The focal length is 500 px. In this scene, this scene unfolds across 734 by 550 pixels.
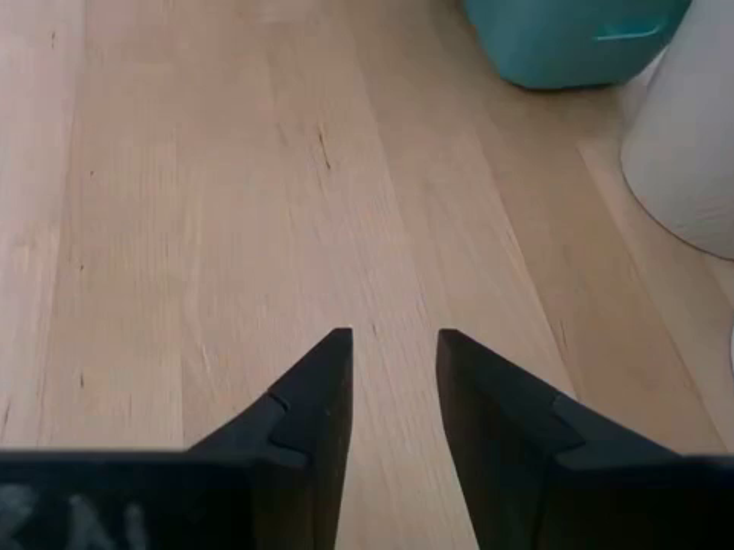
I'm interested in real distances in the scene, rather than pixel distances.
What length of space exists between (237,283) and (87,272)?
0.194 feet

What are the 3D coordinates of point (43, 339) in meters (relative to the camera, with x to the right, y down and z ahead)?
(-0.118, 0.024, 0.177)

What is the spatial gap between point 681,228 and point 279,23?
0.23 metres

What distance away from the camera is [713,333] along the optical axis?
205 millimetres

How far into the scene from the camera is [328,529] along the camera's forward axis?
0.07 metres

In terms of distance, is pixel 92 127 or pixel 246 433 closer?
pixel 246 433

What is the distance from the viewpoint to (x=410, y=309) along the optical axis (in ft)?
0.65

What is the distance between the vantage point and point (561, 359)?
7.59 inches

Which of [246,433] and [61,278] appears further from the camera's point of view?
[61,278]

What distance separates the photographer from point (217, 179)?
0.715 feet

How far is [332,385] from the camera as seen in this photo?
7.6 cm

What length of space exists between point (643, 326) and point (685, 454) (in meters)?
0.05

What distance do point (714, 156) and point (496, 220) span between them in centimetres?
8.4

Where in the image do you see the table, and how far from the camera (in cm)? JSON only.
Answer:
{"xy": [94, 229], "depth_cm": 20.1}

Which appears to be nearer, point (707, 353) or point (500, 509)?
point (500, 509)

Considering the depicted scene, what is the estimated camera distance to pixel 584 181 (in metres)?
0.24

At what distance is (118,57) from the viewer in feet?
0.81

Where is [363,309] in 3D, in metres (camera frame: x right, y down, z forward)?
(-0.002, 0.013, 0.195)
